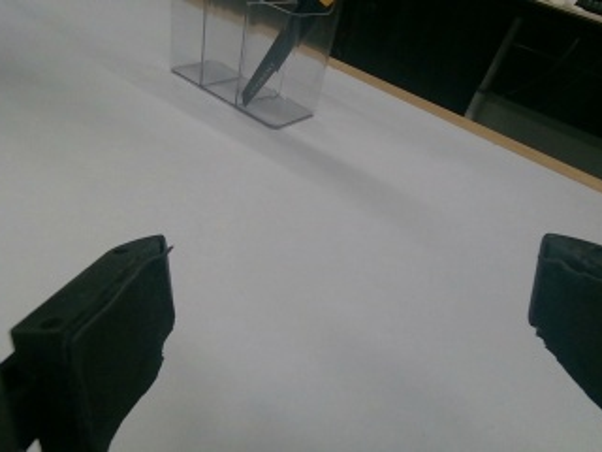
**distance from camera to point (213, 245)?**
21.4 centimeters.

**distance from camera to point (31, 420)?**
6.0 centimeters.

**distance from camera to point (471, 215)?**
29.6 centimeters.

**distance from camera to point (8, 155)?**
23.2 centimeters.

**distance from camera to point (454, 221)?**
28.5 centimeters.

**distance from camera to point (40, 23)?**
38.3 centimeters.

